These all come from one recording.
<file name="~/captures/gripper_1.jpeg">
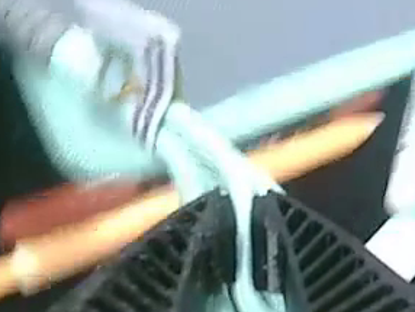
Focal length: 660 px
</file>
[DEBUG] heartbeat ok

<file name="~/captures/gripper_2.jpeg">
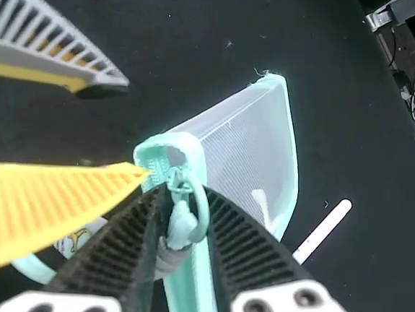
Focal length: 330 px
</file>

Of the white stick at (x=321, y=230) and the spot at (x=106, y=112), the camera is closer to the spot at (x=106, y=112).
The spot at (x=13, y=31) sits 9 cm from the camera.
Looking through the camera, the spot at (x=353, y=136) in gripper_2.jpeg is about 39 cm away.
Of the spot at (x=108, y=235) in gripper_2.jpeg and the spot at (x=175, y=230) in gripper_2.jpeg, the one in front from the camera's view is the spot at (x=108, y=235) in gripper_2.jpeg.
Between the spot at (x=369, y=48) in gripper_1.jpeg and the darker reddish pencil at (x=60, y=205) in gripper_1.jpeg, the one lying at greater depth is the spot at (x=369, y=48) in gripper_1.jpeg.
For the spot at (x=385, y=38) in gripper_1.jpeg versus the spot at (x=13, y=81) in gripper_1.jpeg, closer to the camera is the spot at (x=13, y=81) in gripper_1.jpeg.
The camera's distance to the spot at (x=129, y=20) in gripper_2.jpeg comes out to 30 cm.
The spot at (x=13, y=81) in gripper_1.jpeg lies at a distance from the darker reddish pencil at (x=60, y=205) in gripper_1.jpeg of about 4 cm.
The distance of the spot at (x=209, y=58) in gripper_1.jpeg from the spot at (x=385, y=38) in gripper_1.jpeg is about 8 cm.
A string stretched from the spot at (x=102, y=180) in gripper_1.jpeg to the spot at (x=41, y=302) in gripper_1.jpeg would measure 4 cm.
